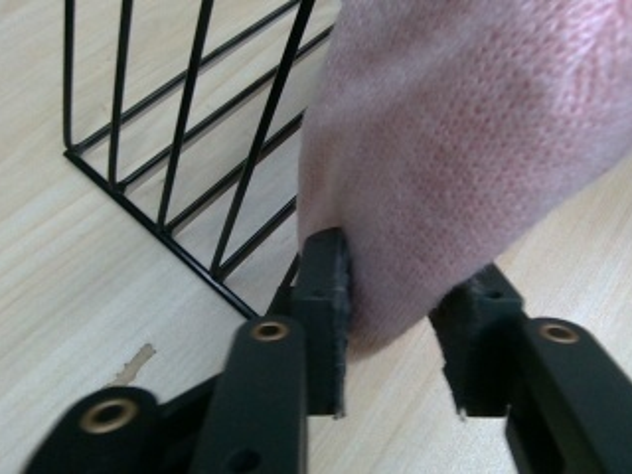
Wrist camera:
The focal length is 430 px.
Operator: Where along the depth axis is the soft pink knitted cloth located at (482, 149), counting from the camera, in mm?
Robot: 64 mm
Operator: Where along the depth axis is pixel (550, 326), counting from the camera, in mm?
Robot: 69 mm
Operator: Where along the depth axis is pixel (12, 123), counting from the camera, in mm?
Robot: 223 mm
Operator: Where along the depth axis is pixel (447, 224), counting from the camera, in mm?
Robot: 73 mm
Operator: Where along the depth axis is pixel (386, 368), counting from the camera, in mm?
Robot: 185 mm
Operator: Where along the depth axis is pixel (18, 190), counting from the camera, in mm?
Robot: 208 mm
